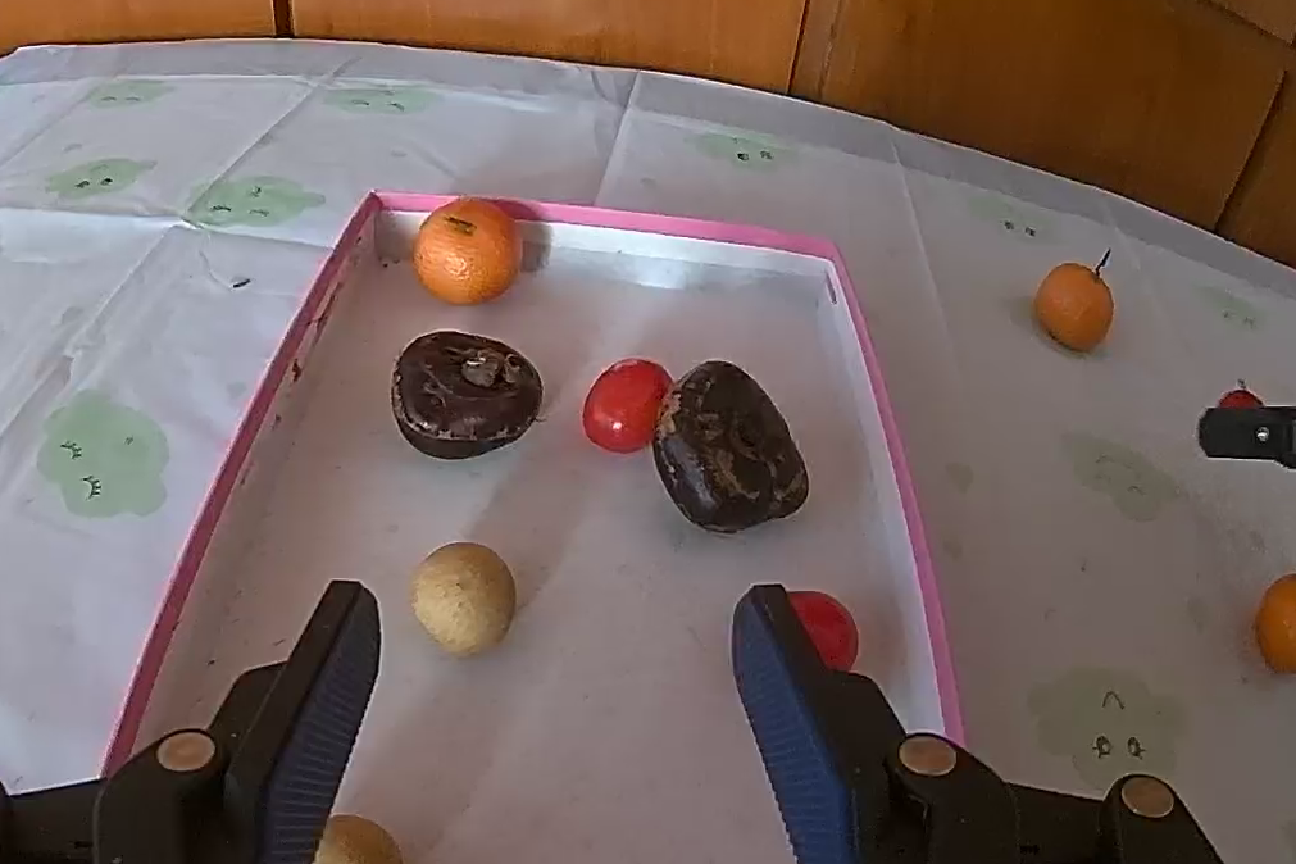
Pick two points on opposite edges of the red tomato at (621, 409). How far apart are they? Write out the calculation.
Physical span ~ 2.9 cm
Endpoints: (607, 448), (640, 360)
Apparent span = sqrt((640 - 607)**2 + (448 - 360)**2) = 94 px
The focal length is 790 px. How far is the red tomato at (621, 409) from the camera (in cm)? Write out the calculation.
Distance = focal length * physical span / apparent span = 790 * 2.9 / 94 = 24.4 cm
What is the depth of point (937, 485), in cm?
25.2
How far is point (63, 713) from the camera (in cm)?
17.1
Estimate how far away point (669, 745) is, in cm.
18.0
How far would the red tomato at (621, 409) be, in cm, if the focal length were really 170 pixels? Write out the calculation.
Distance = focal length * physical span / apparent span = 170 * 2.9 / 94 = 5.2 cm
